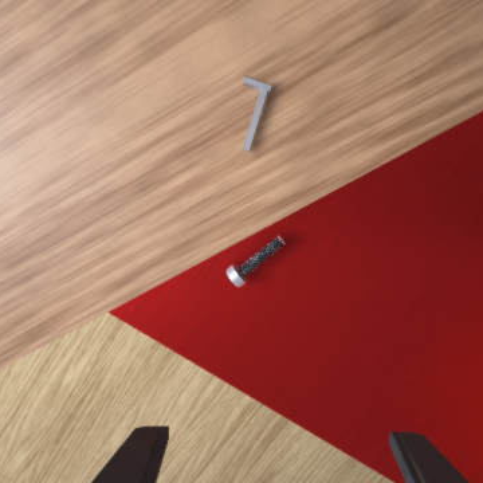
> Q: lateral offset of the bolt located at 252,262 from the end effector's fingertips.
left 1.1 centimeters
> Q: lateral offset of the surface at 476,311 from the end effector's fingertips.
right 18.5 centimeters
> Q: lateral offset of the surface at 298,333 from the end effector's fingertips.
right 3.0 centimeters
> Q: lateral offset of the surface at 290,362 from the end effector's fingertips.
right 2.3 centimeters
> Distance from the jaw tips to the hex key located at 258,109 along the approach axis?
roughly 19.8 centimeters
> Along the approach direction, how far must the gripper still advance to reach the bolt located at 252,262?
roughly 19.2 centimeters
